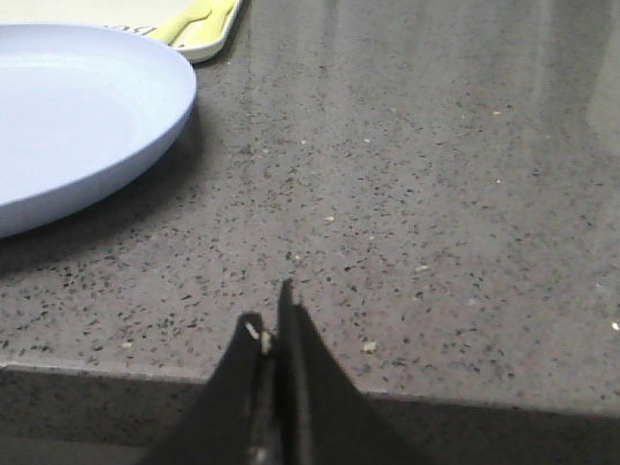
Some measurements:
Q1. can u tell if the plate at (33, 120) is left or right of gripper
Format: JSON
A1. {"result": "left"}

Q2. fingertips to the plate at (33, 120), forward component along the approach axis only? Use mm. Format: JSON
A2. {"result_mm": 215}

